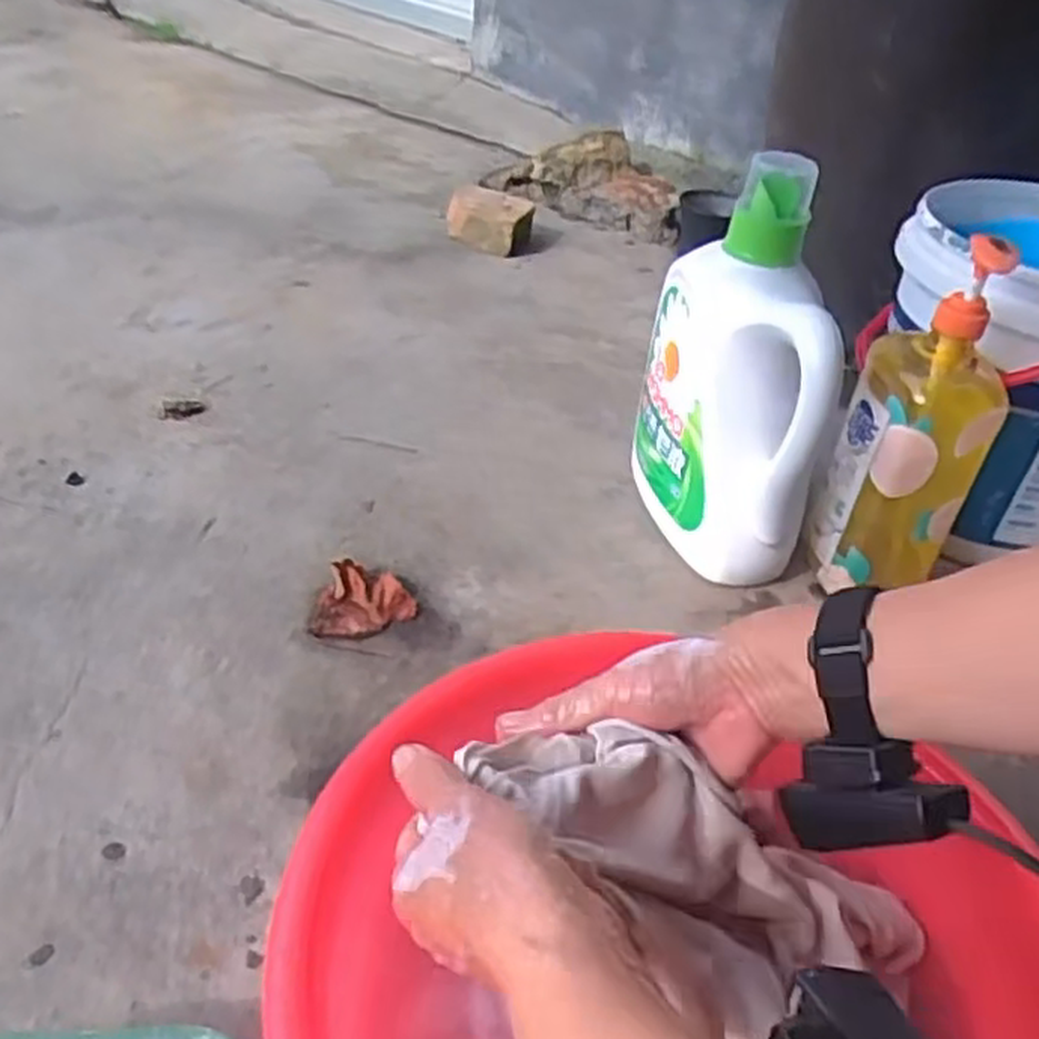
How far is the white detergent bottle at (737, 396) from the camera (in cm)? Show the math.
Endpoints: (789, 152), (710, 582)
Physical span ≈ 34.5 cm
Apparent span = √((789 - 710)² + (582 - 152)²) = 437 px
Focal length ≈ 950 px
Distance from the camera = focal length · physical span / apparent span = 950 · 34.5 / 437 = 75.0 cm
